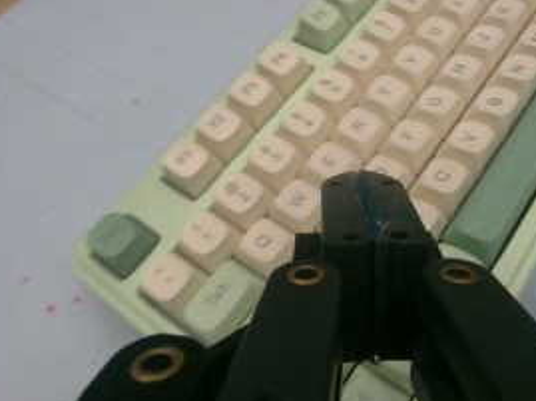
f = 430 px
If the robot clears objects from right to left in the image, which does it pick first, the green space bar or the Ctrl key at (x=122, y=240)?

the green space bar

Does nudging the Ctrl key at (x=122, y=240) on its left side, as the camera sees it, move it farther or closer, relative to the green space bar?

closer

